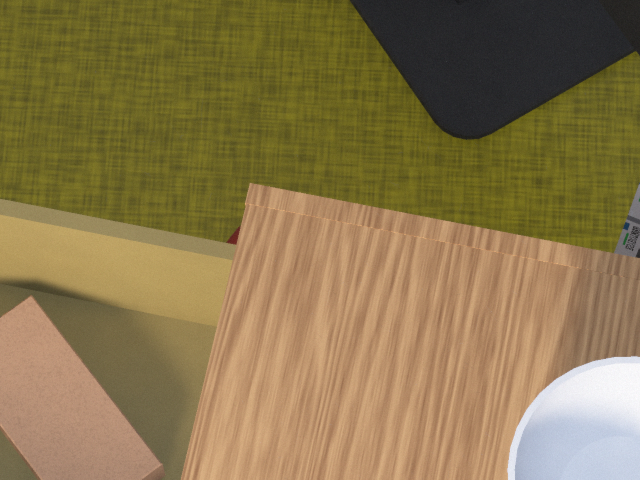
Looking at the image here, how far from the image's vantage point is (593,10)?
1.368 metres

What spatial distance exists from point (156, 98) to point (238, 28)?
7.0 cm

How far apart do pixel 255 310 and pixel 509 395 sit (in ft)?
0.397

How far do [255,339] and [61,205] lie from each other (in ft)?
1.249

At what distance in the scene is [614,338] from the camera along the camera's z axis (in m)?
0.979

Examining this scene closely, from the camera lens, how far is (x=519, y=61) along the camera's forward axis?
135.5 cm

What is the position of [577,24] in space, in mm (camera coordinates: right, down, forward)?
(162, -136, 1364)

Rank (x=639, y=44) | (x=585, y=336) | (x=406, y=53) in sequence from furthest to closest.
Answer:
(x=406, y=53)
(x=639, y=44)
(x=585, y=336)

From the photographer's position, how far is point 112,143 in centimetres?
134.6

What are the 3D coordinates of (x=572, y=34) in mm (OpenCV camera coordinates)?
(159, -129, 1362)

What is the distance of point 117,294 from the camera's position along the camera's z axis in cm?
111.8

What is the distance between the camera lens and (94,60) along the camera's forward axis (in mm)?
1366

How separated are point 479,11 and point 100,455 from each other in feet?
1.425

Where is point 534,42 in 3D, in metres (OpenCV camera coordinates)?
(0.135, -0.124, 1.360)

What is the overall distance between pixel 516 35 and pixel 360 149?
0.123 meters

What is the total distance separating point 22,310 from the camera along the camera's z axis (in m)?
1.111

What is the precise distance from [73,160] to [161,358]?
0.825 feet

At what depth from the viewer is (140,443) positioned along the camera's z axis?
1086 millimetres

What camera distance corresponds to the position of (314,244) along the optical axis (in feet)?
3.267

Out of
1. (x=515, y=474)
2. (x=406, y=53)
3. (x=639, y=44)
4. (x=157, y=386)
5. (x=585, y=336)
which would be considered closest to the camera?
(x=515, y=474)

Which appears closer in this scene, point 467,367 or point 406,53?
point 467,367

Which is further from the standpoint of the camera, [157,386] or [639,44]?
[639,44]

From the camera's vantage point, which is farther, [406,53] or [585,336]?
[406,53]
